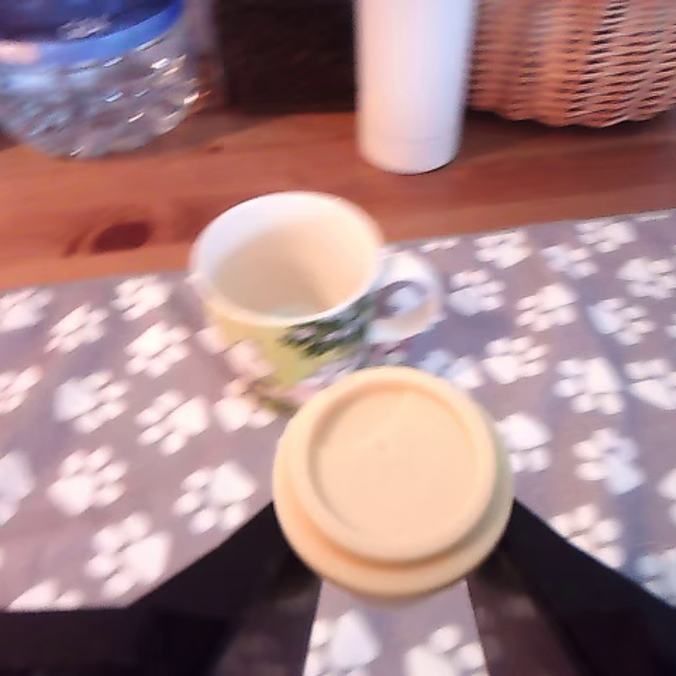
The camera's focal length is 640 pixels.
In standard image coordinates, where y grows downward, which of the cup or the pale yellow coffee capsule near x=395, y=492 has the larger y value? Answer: The pale yellow coffee capsule
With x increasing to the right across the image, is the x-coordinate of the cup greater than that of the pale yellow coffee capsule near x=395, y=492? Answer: No
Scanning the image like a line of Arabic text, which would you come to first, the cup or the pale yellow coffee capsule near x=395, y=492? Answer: The pale yellow coffee capsule
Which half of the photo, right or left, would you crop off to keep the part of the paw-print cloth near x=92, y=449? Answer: Right
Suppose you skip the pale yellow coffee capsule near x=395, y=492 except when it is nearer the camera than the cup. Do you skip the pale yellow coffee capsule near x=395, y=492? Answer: No
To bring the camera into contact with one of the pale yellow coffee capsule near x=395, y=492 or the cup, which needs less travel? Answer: The pale yellow coffee capsule
